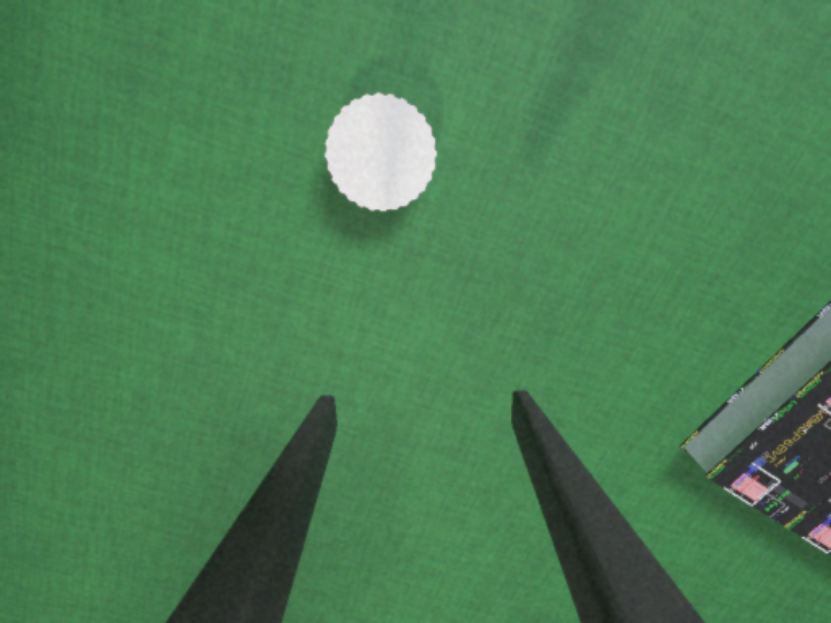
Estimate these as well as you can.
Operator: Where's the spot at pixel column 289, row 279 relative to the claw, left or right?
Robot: My answer: left.
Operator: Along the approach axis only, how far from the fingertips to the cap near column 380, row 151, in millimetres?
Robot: 80 mm from the fingertips.
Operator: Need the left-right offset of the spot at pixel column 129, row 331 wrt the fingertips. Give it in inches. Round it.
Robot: Just about 6 in to the left.
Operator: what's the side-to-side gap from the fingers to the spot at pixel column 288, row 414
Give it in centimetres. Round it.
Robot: For the spot at pixel column 288, row 414: 7 cm to the left.
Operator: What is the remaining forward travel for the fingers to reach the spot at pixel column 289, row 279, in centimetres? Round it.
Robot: 11 cm.
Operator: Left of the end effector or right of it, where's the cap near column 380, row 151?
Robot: Left, that's it.
